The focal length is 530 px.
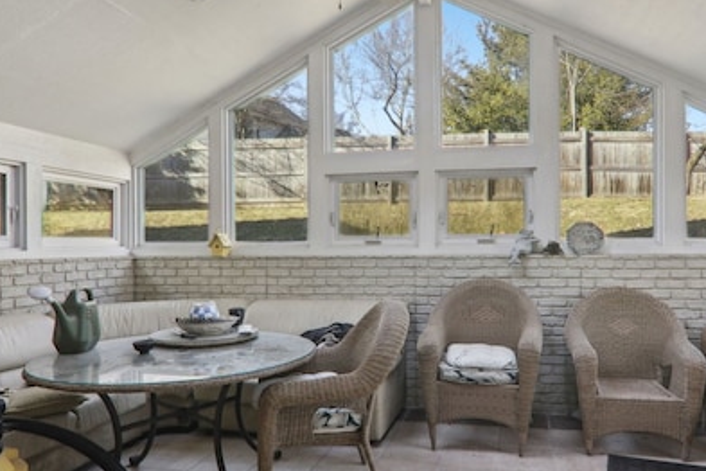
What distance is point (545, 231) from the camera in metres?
3.92

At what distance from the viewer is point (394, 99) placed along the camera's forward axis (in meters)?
4.38

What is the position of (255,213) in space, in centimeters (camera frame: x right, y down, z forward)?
(-82, -19, 475)

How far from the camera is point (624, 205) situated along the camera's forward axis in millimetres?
3807

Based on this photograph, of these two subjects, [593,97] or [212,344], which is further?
[593,97]

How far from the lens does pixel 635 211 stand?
3795mm

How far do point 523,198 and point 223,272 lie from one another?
260 cm

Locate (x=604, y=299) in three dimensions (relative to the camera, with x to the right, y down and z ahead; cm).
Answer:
(175, 44, 345)

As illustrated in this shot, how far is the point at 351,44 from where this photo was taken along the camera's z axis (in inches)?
180

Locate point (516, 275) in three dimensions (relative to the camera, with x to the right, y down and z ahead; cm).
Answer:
(124, 31, 381)

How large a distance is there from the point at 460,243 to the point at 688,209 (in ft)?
5.72

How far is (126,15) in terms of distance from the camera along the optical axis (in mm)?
3487

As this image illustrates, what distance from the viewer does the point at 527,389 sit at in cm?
300

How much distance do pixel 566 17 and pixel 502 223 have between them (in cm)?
161

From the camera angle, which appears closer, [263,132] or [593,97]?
[593,97]

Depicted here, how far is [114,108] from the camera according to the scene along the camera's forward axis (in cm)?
434

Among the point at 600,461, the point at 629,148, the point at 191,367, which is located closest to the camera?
the point at 191,367

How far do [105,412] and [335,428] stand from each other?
58.0 inches

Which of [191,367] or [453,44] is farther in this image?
[453,44]

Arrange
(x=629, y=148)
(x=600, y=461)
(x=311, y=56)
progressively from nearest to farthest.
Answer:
1. (x=600, y=461)
2. (x=629, y=148)
3. (x=311, y=56)

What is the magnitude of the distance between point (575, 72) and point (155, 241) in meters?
3.92

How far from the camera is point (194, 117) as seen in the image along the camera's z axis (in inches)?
192

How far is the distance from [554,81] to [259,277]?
2.87 metres
